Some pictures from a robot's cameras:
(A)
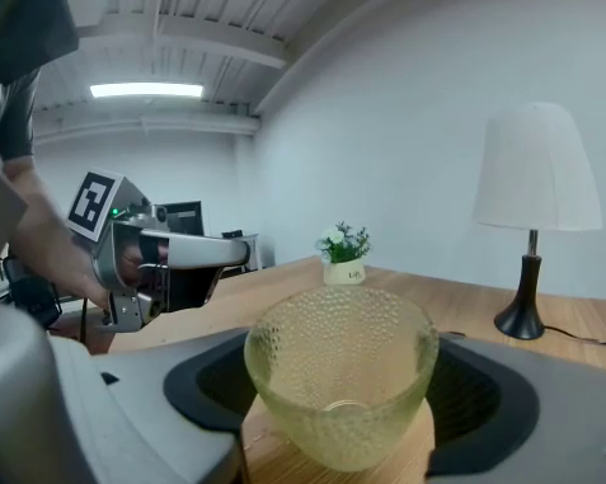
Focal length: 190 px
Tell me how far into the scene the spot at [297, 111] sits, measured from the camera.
1.74m
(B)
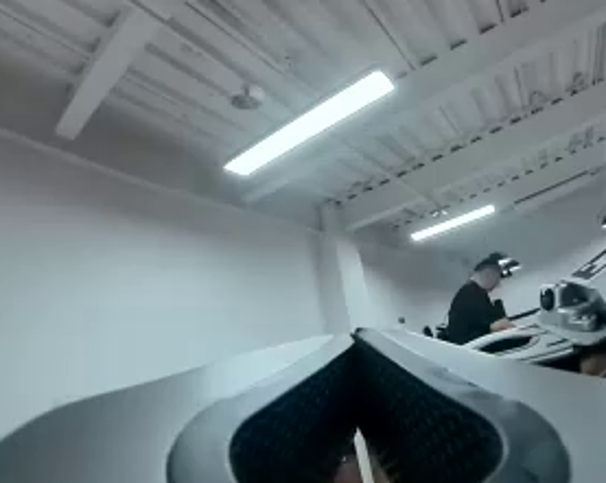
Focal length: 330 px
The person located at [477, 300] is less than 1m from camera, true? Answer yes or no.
no
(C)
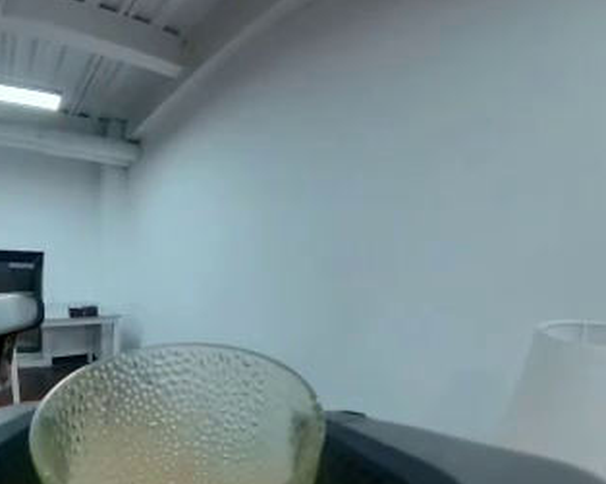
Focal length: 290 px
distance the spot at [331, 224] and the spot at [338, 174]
0.20m
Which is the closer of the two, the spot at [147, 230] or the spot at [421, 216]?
the spot at [421, 216]
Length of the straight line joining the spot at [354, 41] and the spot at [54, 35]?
1.63m
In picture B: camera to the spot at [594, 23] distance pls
1.25m
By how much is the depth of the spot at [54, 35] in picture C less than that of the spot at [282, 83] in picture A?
0.72m
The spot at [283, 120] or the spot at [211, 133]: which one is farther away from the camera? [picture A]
the spot at [211, 133]
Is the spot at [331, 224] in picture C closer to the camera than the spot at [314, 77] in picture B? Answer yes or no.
yes
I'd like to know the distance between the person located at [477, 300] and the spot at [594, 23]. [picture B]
2.07m
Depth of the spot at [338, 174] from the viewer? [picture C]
1.24m
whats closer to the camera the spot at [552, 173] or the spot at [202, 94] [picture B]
the spot at [202, 94]
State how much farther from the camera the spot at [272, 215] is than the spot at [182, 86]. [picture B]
1.36m
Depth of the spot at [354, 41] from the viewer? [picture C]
1.17m
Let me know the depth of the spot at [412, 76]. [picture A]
0.77m
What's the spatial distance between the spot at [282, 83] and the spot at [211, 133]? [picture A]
1.70m
